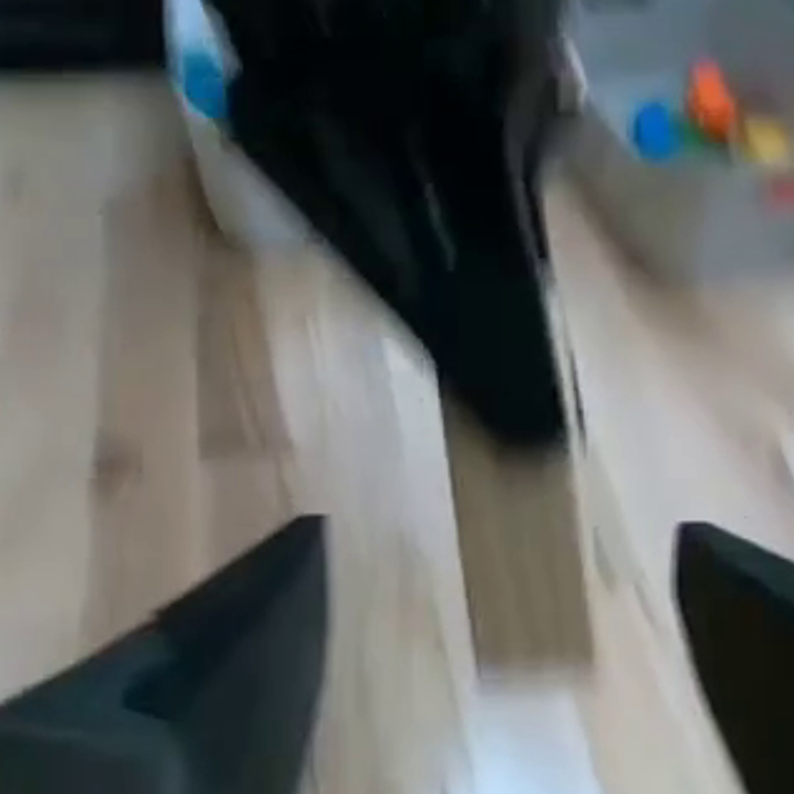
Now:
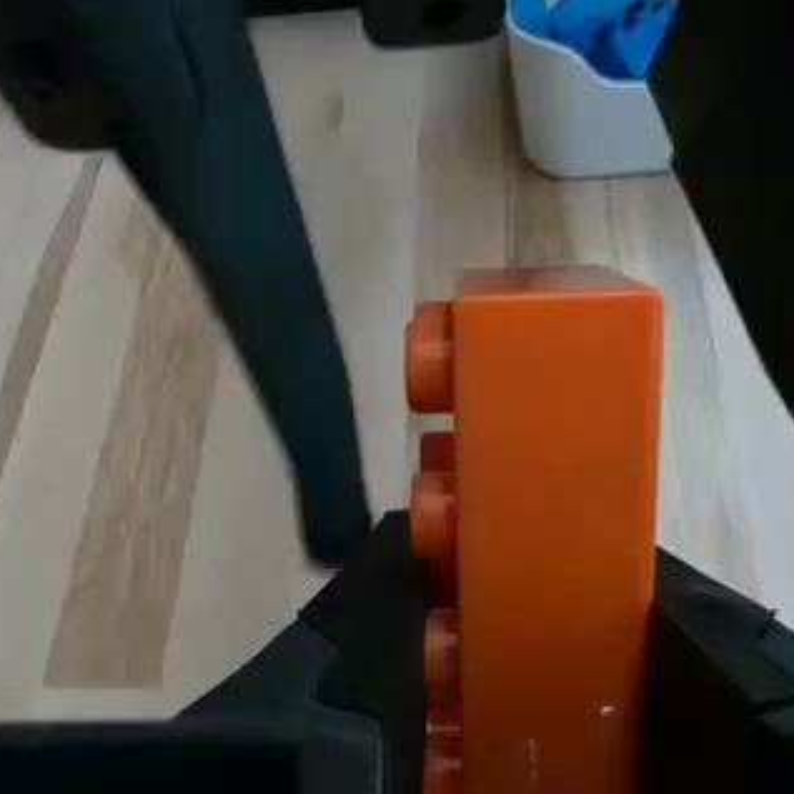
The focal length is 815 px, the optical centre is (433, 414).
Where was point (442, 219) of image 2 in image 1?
[129, 289]
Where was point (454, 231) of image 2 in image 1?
[142, 301]
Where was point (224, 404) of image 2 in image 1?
out of view
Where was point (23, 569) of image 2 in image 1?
out of view
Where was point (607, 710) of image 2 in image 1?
moved
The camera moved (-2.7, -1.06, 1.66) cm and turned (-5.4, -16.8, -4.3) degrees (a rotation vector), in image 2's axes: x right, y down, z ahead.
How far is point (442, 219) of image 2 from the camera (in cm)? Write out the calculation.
In image 1: (129, 289)
Lens distortion: small
Corrected for the turn = (129, 289) rotated by (5.4, 16.8, 4.3) degrees = (390, 206)
Shift in x = 390 - 442 = -52 px
Pixels from centre = 390 - 433 = -43 px
Depth = (focal length * move right - pixels from centre * move ahead) / shift = (815 * (-2.7) - (-43) * 1.66) / (-52) = (-2200.5 - (-71.38)) / (-52) = -2129.12 / (-52) = 40.9 cm
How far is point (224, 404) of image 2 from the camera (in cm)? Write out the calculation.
In image 1: out of view, so can't triangulate
Depth ≈ 35.8 cm
